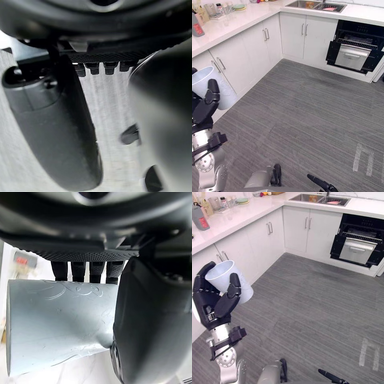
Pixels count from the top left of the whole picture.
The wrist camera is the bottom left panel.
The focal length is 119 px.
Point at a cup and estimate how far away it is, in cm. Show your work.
Position in the image: (57, 324)
Opposite edges: (59, 363), (62, 281)
Size in pixels = √((62 − 59)² + (363 − 281)²) = 82 px
True size ≈ 6.1 cm
Distance from the camera = focal length × true size / size in pixels = 119 × 6.1 / 82 = 8.9 cm
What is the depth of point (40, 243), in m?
0.06
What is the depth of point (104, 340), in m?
0.10
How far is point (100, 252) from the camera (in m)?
0.07
